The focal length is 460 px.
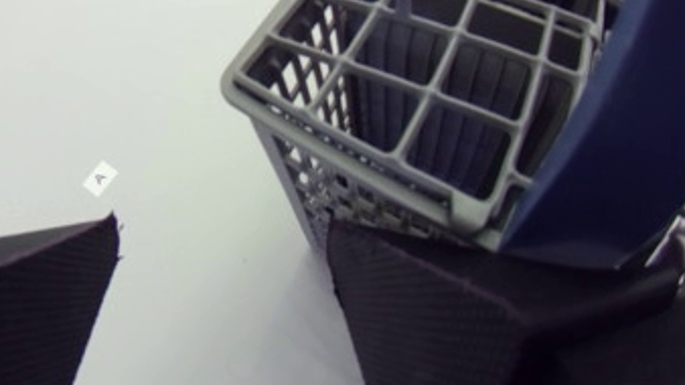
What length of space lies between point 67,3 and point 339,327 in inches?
12.12

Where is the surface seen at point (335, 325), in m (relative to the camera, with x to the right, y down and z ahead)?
(-0.001, 0.055, 0.187)

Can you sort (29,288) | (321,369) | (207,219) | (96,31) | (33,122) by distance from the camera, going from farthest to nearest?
1. (96,31)
2. (33,122)
3. (207,219)
4. (321,369)
5. (29,288)

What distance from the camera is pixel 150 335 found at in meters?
0.187

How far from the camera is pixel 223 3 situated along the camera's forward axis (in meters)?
0.267

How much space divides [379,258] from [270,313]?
0.117 m

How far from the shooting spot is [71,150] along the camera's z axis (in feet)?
0.755

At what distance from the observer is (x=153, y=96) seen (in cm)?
24.1

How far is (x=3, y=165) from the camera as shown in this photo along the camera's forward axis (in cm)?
22.9

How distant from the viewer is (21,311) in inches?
2.24

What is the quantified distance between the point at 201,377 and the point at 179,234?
6.9cm

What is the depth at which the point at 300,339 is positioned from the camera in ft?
0.608

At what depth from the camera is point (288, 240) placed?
0.203 m

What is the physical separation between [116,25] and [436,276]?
0.290 meters

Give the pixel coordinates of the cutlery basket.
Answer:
[452, 43]

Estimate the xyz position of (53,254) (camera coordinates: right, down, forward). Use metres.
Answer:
(-0.048, 0.013, 0.068)

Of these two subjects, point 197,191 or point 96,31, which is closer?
point 197,191

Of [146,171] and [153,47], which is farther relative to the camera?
[153,47]
